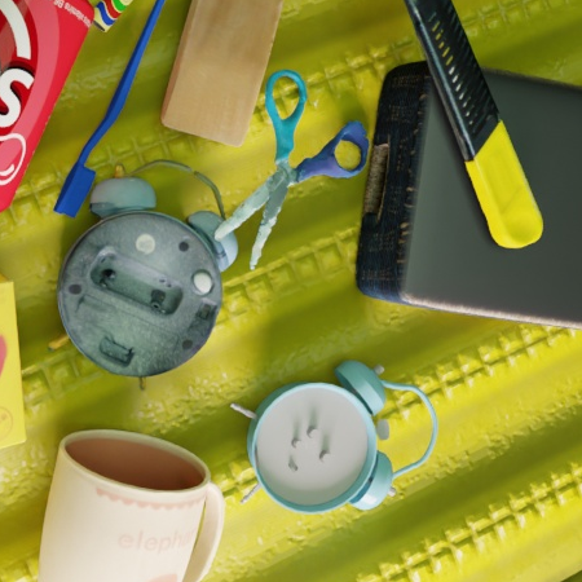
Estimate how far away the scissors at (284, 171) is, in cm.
68.4
